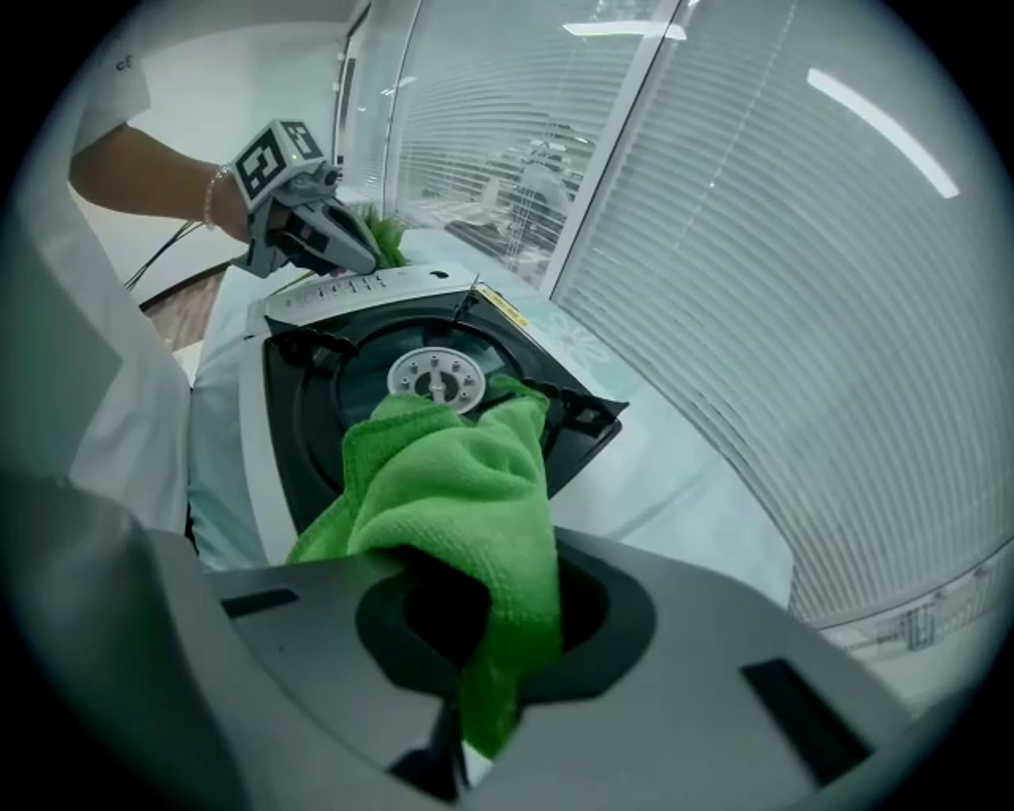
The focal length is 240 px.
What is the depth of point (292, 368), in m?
0.134
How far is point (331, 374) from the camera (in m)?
0.140
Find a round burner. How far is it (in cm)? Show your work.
Position in the image: (436, 377)
Edges: (393, 362), (485, 390)
Size in pixels = √((485 − 393)² + (390 − 362)²) = 96 px
Physical size ≈ 7.0 cm
Depth = focal length × physical size / size in pixels = 240 × 7.0 / 96 = 17.5 cm
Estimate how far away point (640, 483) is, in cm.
25.7
